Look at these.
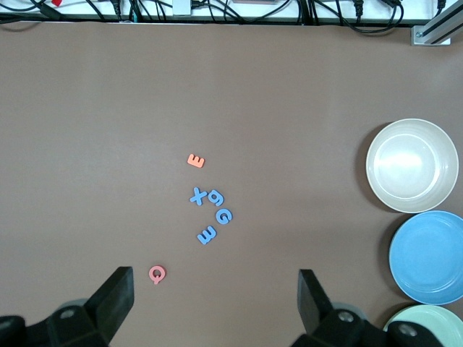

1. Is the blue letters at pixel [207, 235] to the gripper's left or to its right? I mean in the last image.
left
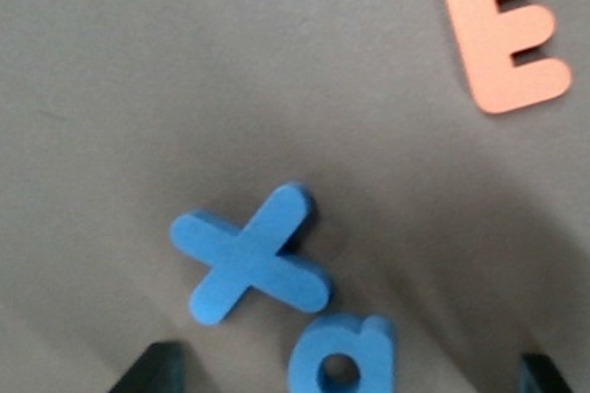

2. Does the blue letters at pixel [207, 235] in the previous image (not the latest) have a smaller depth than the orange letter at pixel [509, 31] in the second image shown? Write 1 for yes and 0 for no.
0
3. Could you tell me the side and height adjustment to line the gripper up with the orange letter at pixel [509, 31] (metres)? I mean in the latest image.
right 0.04 m; up 0.09 m
